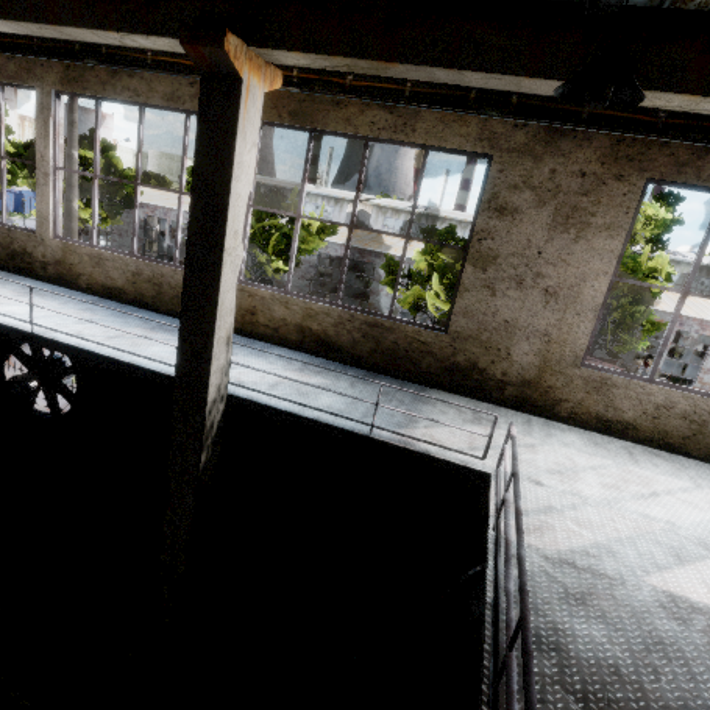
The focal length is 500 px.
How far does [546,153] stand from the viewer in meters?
7.08

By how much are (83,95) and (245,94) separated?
5754 mm

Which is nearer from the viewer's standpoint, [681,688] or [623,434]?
[681,688]

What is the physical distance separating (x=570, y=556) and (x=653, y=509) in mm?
1837

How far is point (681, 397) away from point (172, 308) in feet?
27.4

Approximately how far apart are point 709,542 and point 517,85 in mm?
4777

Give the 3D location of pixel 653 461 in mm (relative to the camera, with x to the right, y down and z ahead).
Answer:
(4055, 1467, 7017)

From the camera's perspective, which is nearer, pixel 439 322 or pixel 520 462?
pixel 520 462

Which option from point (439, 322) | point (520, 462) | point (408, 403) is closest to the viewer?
point (520, 462)

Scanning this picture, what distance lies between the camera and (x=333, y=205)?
52.2m

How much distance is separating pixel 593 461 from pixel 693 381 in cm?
2487

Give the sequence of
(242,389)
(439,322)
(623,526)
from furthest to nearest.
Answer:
(439,322)
(242,389)
(623,526)

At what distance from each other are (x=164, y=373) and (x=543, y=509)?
485cm

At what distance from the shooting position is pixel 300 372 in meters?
7.67

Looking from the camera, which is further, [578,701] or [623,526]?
[623,526]

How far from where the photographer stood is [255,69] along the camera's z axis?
503 cm

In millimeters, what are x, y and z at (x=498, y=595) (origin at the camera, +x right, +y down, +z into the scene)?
(998, 1694, 3506)

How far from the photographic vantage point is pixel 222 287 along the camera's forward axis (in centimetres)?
546

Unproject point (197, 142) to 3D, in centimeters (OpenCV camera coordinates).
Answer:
(-163, -217, 512)

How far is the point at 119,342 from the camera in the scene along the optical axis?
733cm

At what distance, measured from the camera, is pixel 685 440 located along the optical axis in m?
7.37

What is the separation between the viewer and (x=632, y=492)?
5.91 m

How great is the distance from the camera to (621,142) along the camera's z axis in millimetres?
6826
